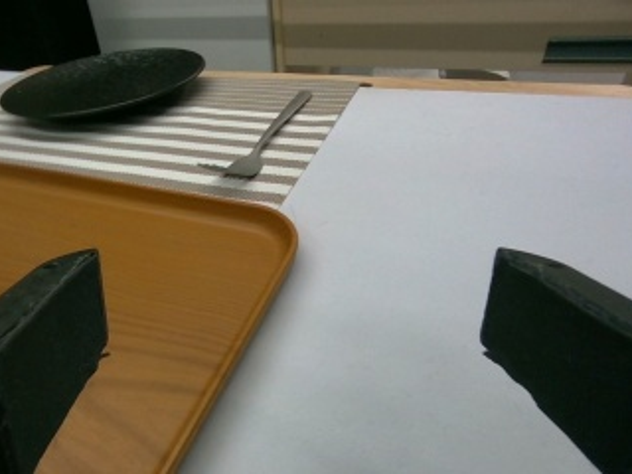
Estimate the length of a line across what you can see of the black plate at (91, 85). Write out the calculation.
Actual size ≈ 20.1 cm
Edge pixels: (0, 104), (204, 64)
Size in the image = √((204 − 0)² + (104 − 64)²) = 208 px
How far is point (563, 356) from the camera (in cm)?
7.6
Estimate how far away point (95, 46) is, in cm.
149.9
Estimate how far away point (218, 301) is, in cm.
19.6
